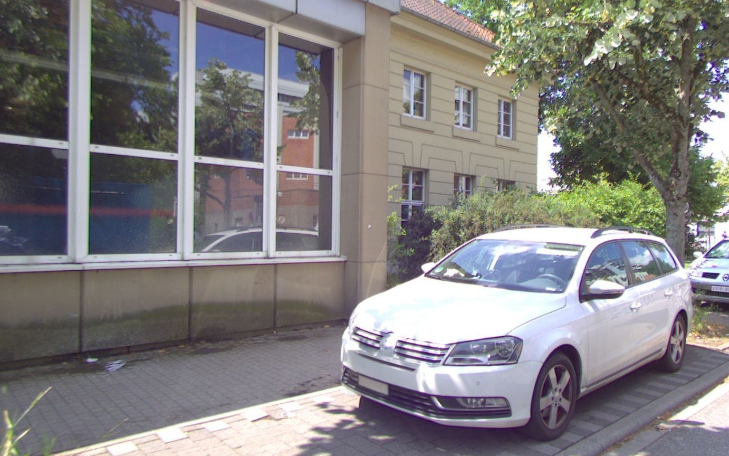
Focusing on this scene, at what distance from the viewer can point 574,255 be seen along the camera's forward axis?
14.9 ft

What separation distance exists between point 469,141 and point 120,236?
14298 millimetres

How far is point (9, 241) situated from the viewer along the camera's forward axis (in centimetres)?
517

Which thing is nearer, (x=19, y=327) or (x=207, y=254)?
(x=19, y=327)

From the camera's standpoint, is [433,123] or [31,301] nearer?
[31,301]

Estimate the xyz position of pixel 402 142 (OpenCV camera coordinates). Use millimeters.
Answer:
(1215, -2622, 16640)

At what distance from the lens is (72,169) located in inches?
217

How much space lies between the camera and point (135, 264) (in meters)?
5.74

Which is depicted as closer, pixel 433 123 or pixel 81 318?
pixel 81 318

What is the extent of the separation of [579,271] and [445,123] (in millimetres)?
14291

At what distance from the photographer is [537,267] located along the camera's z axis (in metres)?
5.59

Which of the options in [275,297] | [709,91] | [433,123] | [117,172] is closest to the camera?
[117,172]

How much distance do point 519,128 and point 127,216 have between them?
17.4 metres

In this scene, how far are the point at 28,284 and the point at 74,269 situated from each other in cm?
43

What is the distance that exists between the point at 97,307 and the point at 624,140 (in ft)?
25.7

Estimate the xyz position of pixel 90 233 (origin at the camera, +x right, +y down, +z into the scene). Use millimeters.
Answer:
(-2981, 50, 5681)

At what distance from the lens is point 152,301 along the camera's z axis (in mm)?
5883

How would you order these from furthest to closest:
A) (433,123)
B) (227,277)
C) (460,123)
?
(460,123) > (433,123) > (227,277)

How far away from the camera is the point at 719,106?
27.6 ft

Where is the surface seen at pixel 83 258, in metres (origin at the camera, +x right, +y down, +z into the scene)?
(-3.01, 0.32, 5.58)

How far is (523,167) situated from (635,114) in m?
12.6

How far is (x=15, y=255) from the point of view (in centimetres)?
517

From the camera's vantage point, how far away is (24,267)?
16.6 ft
